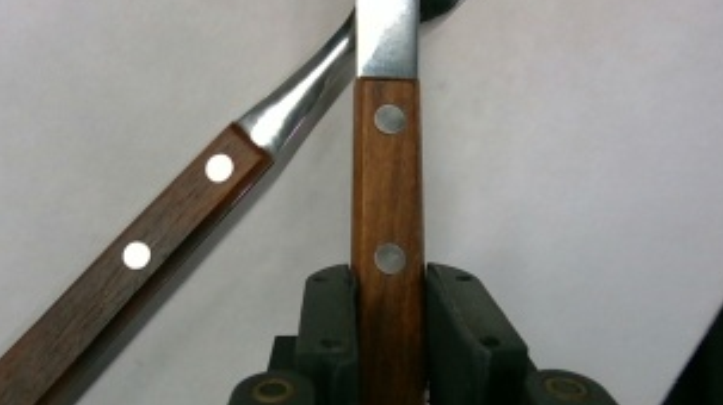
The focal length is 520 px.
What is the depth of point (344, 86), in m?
0.128
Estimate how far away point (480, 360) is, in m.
0.068
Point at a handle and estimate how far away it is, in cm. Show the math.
Position in the image: (115, 287)
Opposite edges: (76, 279), (122, 324)
Size in the image = √((122 - 76)² + (324 - 279)²) = 64 px
True size ≈ 1.4 cm
Distance from the camera = focal length · true size / size in the image = 520 · 1.4 / 64 = 11.4 cm
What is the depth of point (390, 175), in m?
0.090
